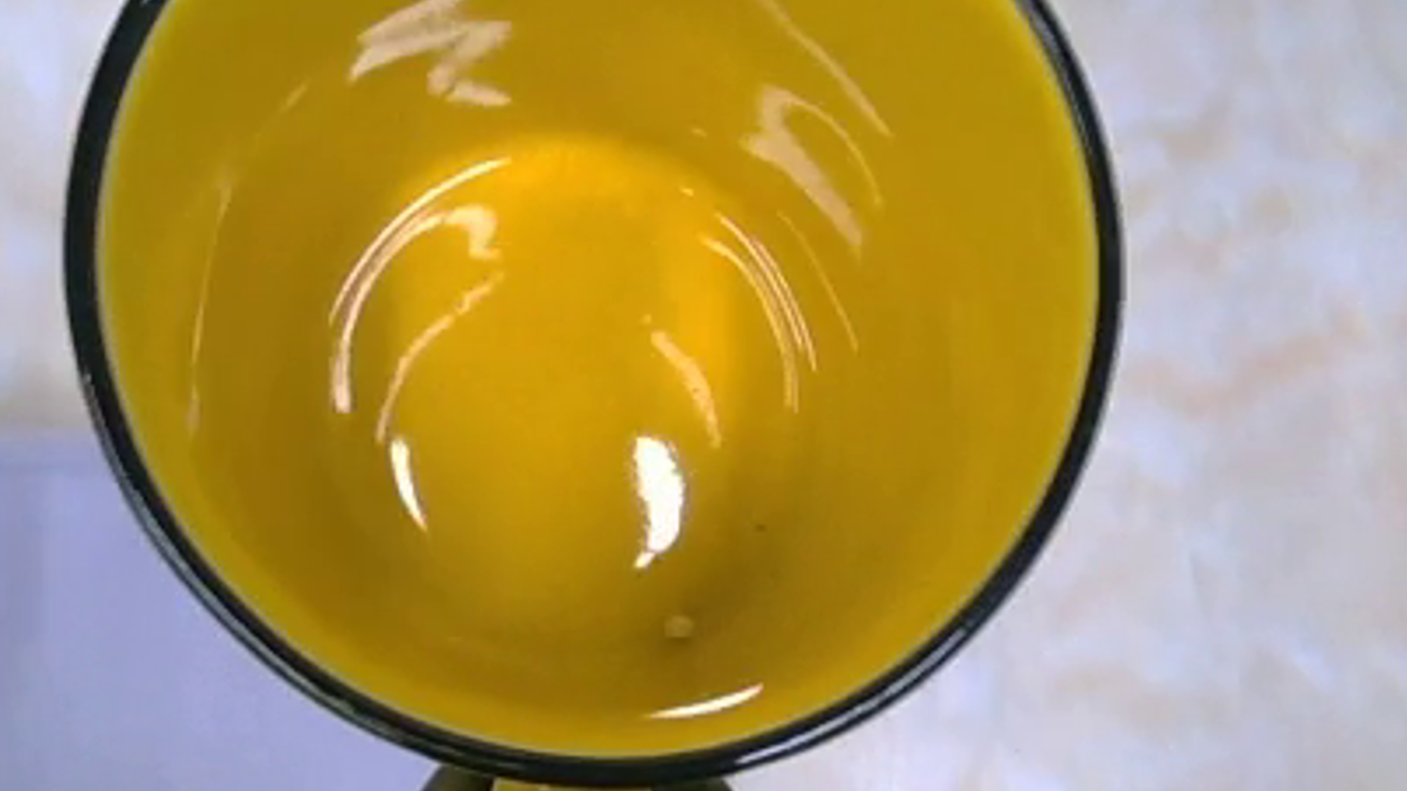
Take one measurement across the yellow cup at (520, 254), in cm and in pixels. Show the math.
Physical size ~ 8.9 cm
Endpoints: (68, 183), (1112, 348)
Apparent size = sqrt((1112 - 68)**2 + (348 - 183)**2) = 1057 px
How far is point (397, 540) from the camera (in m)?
0.162
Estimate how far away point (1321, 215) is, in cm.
31.1
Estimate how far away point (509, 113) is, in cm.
15.6
